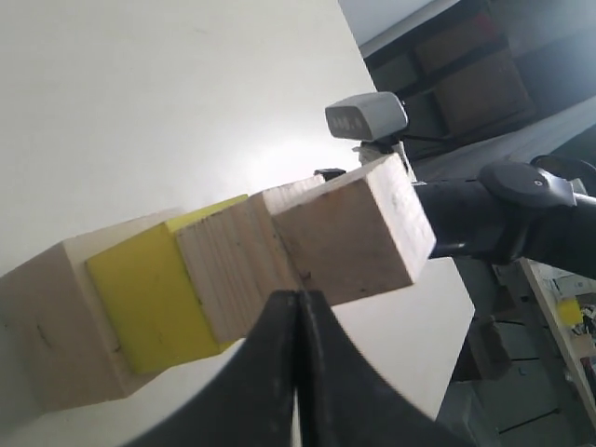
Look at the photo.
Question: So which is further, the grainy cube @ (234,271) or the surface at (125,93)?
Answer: The surface at (125,93).

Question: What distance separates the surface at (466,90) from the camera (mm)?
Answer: 3514 mm.

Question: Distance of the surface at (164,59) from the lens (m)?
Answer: 0.440 m.

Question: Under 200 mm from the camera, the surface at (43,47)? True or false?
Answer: False.

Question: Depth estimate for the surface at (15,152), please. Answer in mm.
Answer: 297 mm.

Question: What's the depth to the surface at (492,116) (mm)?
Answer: 3471 mm.

